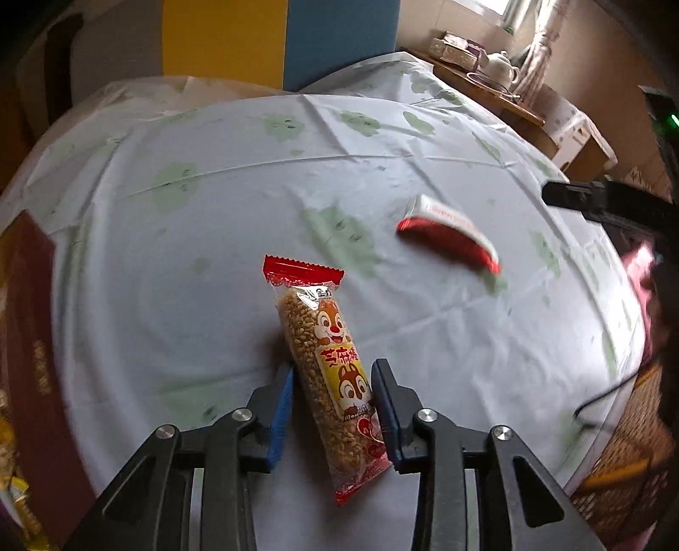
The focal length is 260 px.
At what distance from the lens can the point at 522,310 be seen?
17.4 cm

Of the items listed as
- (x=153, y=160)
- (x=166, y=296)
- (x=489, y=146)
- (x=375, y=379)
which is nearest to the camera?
(x=375, y=379)

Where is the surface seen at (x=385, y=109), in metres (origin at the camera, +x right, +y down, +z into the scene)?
(0.073, -0.261, 0.291)

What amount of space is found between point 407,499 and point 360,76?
920 mm

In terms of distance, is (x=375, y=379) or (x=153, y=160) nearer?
(x=375, y=379)

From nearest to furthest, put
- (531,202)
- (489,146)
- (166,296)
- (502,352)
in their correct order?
(166,296) → (502,352) → (531,202) → (489,146)

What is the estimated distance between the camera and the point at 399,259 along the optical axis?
0.174 m

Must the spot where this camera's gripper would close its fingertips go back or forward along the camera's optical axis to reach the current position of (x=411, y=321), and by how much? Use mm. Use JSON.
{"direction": "forward", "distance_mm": 23}

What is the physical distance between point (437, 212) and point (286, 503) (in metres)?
0.214

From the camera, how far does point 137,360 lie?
11.1 cm

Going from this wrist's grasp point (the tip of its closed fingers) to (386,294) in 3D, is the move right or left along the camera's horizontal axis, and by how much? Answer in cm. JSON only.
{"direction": "right", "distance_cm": 3.3}

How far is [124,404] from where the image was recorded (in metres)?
0.098

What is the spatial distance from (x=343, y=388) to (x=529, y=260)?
0.233 meters

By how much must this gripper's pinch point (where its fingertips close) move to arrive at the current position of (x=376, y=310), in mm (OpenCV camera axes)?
(26, -26, 22)

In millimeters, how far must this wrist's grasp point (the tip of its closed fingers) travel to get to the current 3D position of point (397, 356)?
37

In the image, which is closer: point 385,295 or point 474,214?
point 385,295

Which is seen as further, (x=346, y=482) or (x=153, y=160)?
(x=153, y=160)

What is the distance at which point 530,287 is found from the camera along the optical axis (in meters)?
0.188

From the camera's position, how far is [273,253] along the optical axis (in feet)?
0.520

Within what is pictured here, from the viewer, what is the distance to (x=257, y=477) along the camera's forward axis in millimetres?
99

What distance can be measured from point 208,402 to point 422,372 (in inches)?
4.58

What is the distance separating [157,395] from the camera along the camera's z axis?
0.348 ft

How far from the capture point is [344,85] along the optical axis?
0.599 metres

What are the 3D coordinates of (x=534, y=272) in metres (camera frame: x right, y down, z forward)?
(0.195, -0.023, 0.198)

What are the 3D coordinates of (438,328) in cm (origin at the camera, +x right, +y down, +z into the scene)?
(6.6, 2.0, 15.4)

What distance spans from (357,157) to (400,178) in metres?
0.045

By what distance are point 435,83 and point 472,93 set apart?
0.635 feet
